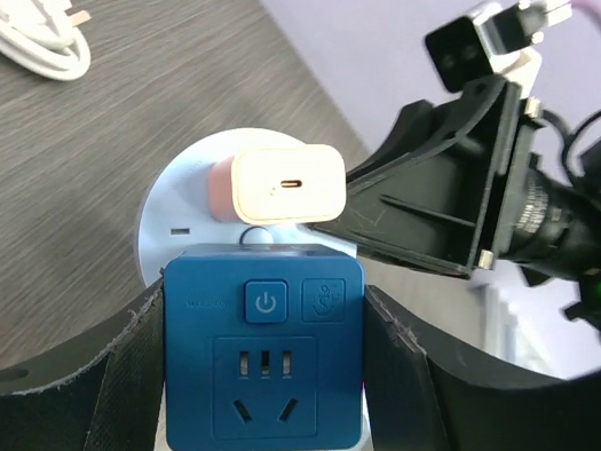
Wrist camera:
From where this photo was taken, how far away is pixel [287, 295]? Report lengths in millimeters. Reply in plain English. Pixel [287, 295] appears at a camera distance of 126 millimeters.
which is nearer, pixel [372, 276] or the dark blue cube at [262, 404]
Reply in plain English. When pixel [372, 276] and the dark blue cube at [262, 404] are compared by distance to the camera, the closer is the dark blue cube at [262, 404].
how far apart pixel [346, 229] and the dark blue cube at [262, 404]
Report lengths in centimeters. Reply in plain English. The segment joining pixel [346, 229] and the dark blue cube at [262, 404] has a length of 9.9 centimeters.
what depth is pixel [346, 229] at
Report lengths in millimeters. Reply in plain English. Pixel [346, 229] is at a depth of 204 millimeters.
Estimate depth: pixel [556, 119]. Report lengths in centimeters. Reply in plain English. The z-distance from the camera to pixel [556, 119] is 25.1 centimeters.
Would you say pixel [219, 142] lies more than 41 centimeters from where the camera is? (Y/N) N.
